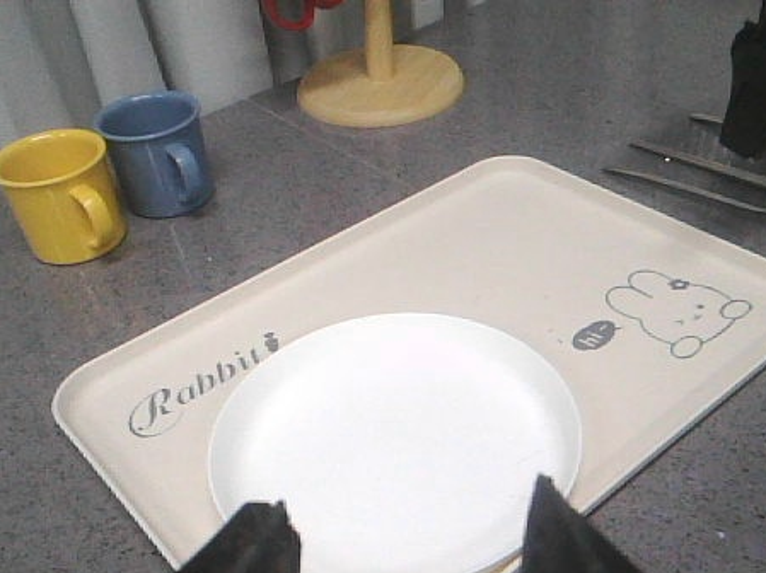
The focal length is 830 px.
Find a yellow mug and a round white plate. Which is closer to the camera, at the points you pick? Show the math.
Yellow mug: pixel (53, 174), depth ≈ 58.4 cm
Round white plate: pixel (401, 430), depth ≈ 43.3 cm
Depths: 43.3 < 58.4
Closer to the camera: round white plate
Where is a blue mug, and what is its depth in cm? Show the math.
Location: (152, 132)
Edge pixels: (143, 95), (165, 217)
Size in pixels = √((165 - 143)² + (217 - 95)²) = 124 px
Real size ≈ 9.2 cm
Depth = focal length · real size / size in pixels = 830 · 9.2 / 124 = 61.6 cm
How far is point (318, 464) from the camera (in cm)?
41.9
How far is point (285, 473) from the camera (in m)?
0.416
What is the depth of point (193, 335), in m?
0.509
